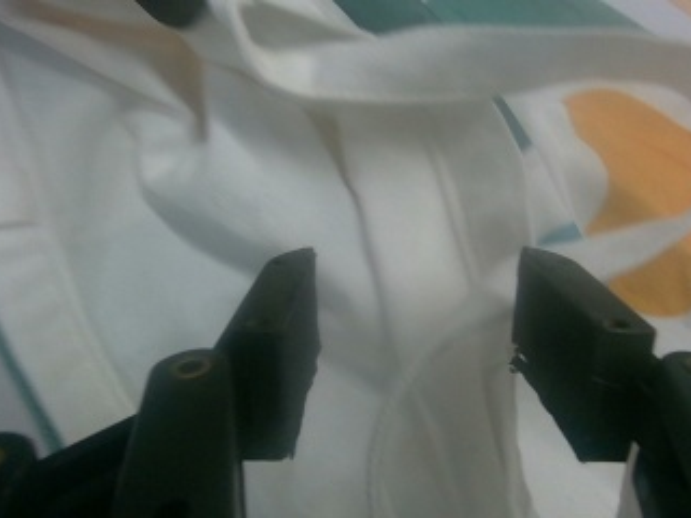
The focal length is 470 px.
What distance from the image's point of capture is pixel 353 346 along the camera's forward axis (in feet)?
0.56

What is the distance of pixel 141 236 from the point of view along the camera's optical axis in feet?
0.58

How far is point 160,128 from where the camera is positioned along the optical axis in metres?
0.18

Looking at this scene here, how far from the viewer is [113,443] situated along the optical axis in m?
0.06

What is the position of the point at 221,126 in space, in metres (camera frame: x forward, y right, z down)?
(0.182, -0.047, -0.051)

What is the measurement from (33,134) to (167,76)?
0.05m

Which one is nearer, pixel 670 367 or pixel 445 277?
pixel 670 367

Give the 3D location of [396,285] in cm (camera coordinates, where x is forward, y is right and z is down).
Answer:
(17.1, 1.9, 1.0)

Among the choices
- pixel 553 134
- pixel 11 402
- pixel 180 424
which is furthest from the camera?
pixel 553 134

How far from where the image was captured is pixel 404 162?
187 millimetres

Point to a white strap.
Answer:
(521,65)

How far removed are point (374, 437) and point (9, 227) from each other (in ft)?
0.48

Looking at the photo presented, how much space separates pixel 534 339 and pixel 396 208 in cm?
10.1

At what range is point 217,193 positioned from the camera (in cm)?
17.5

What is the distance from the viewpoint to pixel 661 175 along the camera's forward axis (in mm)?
210

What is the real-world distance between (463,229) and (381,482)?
0.10 meters

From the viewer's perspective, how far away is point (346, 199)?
0.18 metres

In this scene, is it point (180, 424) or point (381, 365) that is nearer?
point (180, 424)
